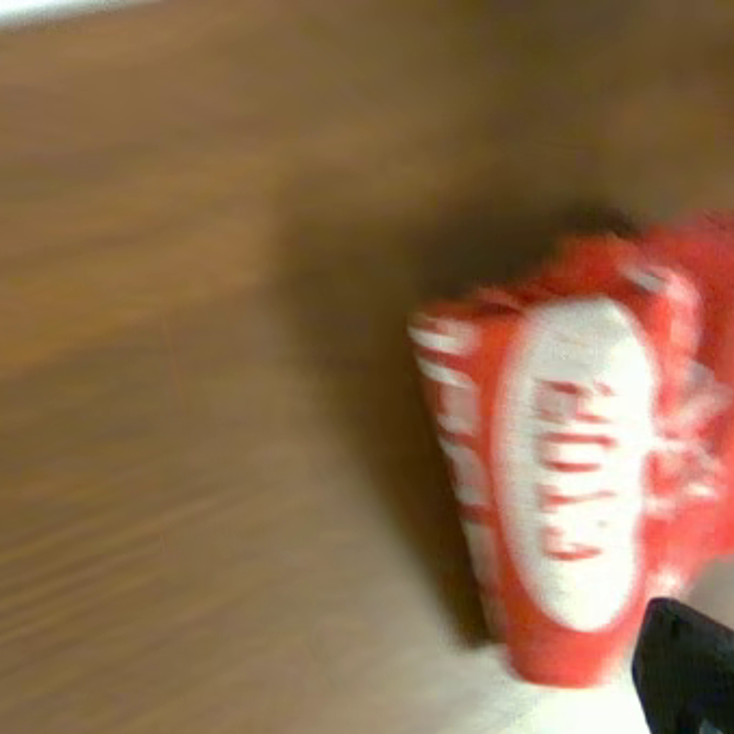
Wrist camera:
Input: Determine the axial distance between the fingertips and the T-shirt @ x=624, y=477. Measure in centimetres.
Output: About 17.3 centimetres, forward only.
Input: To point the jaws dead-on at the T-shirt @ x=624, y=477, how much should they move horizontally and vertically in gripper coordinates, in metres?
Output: Move the gripper 0.134 metres to the right and 0.087 metres down.
